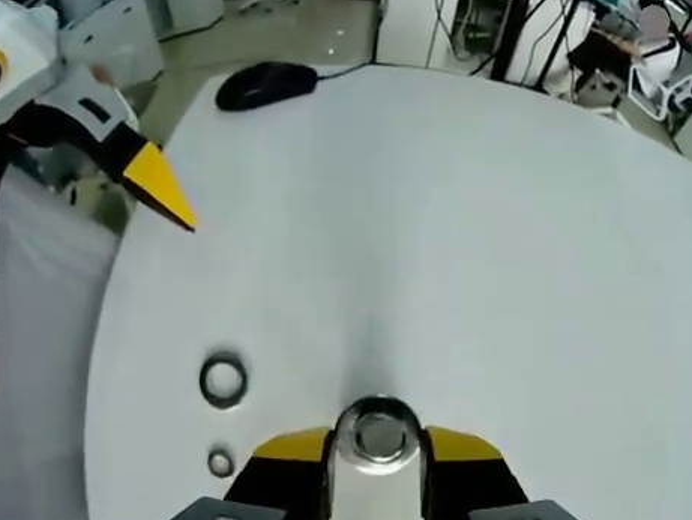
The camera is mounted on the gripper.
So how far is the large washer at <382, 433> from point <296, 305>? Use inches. Around 4.3 in
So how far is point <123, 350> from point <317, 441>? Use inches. Around 7.5 in
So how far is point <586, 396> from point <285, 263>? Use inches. Around 9.3 in
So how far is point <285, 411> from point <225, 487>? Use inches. Around 2.6 in
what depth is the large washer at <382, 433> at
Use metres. Around 0.111 m
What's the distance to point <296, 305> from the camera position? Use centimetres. Around 20.2 cm
